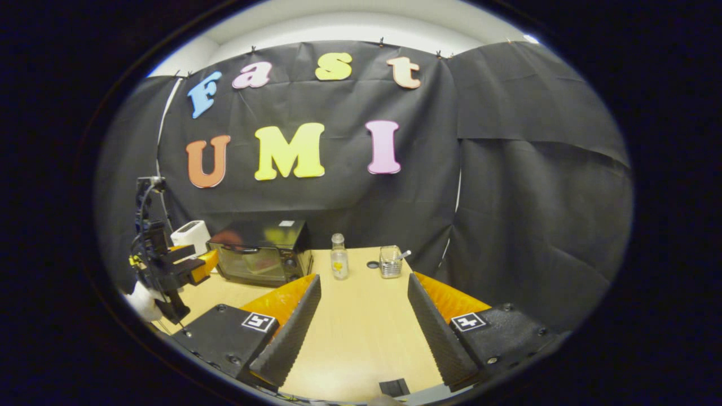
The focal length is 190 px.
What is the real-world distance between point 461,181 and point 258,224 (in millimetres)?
1035

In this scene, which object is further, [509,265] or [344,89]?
[344,89]

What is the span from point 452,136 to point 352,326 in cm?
107.4

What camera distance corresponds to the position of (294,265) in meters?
0.494

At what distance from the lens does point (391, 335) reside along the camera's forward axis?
357 mm

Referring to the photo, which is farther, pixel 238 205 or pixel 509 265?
pixel 238 205

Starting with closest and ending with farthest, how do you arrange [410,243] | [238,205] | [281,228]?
[281,228], [238,205], [410,243]

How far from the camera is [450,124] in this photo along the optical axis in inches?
32.70

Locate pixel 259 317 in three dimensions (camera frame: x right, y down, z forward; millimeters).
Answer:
(-54, 65, 67)

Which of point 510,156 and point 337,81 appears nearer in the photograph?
point 510,156

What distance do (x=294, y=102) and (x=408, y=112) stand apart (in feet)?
1.920

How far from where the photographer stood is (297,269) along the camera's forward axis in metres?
0.506

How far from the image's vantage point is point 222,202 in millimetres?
705

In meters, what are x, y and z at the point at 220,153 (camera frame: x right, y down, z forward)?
(-0.723, -0.319, 0.675)

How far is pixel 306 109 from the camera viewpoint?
746 mm

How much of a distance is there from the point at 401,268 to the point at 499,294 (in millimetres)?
549

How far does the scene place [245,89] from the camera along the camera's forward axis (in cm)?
62.5

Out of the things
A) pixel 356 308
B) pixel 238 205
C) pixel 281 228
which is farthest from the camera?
pixel 238 205

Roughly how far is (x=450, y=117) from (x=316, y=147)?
0.764 m

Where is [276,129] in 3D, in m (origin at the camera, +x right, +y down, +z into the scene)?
(-0.421, -0.442, 0.750)

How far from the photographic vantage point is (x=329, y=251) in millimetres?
799

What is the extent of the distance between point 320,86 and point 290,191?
2.113 ft

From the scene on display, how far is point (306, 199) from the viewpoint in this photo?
2.825 feet
